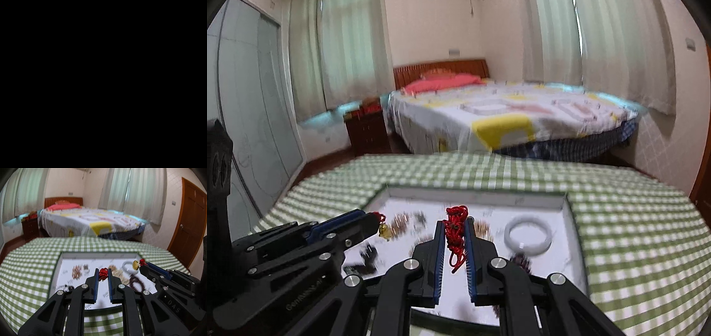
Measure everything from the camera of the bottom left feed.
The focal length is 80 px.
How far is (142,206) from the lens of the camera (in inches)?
51.25

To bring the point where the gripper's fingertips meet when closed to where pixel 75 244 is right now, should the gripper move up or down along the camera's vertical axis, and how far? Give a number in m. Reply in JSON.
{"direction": "up", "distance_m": 0.071}

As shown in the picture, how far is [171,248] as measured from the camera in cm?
124.3

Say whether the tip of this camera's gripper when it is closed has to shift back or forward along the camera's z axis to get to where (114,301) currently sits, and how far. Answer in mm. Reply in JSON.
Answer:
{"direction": "back", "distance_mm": 66}

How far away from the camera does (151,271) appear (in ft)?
0.368

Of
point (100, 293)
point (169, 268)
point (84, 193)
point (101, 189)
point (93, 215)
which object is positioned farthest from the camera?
point (84, 193)

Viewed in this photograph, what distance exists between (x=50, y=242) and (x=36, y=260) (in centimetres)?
15.6

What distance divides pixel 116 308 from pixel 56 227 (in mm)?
1012

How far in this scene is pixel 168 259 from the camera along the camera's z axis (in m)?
0.405

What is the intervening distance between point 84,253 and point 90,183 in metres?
2.827

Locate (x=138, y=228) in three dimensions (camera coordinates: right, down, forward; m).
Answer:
(0.619, -0.416, 1.290)

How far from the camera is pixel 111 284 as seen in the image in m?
0.083

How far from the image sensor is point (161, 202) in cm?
101.2

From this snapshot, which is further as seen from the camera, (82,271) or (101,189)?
(101,189)

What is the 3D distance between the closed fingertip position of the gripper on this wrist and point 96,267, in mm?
151

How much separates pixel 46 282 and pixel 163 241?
74.34 inches

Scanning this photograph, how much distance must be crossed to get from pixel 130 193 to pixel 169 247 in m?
1.437

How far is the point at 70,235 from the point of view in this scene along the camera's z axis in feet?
2.169

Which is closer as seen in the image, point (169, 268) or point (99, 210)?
point (169, 268)

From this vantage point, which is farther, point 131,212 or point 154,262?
point 131,212

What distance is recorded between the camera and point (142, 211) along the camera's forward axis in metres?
1.337

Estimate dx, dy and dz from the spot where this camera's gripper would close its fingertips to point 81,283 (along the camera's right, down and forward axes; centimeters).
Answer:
(-6.4, 5.9, 8.2)

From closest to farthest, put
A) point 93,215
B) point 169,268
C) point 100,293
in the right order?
1. point 100,293
2. point 169,268
3. point 93,215

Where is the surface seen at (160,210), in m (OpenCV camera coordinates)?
(1.086, -0.789, 1.108)

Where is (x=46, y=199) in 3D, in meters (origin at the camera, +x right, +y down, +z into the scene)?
(-1.560, -1.418, 1.416)

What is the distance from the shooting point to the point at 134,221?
1.289 meters

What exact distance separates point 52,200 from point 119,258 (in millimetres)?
2454
